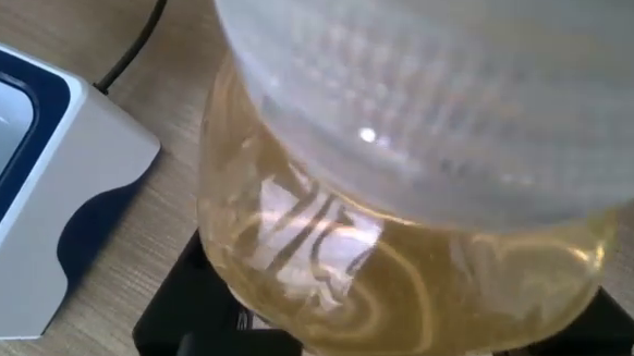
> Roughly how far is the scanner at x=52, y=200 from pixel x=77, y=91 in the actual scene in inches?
About 1.7 inches
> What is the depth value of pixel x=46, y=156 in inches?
About 5.0 inches
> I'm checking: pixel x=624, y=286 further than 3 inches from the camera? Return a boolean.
True
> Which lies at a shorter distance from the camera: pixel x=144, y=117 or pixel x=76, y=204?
Pixel x=76, y=204
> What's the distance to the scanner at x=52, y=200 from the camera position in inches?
About 5.4 inches
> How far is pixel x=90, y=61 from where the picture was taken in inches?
About 8.4 inches
